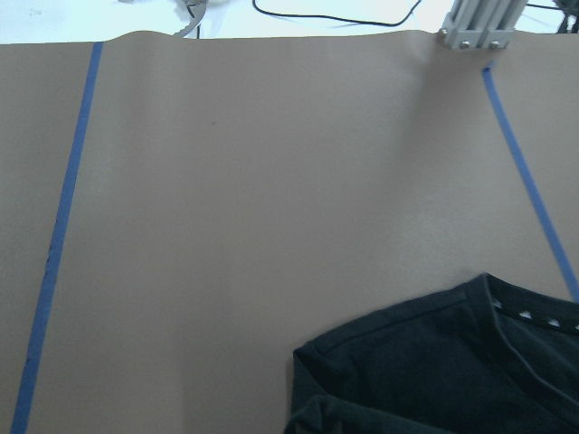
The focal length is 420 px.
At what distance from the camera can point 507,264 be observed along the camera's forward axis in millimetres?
333

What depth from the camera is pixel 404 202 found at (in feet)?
1.175

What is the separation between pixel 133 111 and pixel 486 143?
0.331 m

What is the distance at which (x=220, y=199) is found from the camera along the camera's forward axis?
13.97 inches

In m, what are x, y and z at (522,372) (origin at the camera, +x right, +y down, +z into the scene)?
(0.157, 0.103, 0.283)

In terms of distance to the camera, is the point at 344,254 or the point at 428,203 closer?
the point at 344,254

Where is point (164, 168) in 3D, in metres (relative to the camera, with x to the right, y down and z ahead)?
(-0.110, -0.044, 0.368)

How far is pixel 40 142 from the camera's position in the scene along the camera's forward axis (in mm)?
376

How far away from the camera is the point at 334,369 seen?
283 millimetres

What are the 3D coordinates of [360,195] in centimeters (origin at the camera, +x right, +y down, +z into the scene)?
(6.0, -2.0, 36.0)

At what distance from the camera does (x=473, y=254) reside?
1.106ft

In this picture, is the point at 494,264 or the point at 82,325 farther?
the point at 494,264

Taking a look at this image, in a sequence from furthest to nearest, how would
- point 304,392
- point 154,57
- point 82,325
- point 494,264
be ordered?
point 154,57, point 494,264, point 82,325, point 304,392

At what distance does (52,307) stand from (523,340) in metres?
0.338

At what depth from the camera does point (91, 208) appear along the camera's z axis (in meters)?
0.346

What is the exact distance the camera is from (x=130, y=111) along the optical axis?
1.298 ft

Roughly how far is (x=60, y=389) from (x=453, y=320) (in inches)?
10.76

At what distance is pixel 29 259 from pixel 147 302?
0.332 feet

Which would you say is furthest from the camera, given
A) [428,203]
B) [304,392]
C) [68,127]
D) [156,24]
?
[156,24]

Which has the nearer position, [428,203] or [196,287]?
[196,287]

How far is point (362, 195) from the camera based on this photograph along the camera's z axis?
0.361 metres

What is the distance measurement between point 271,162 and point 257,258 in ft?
0.307

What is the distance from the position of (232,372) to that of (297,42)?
34.0cm
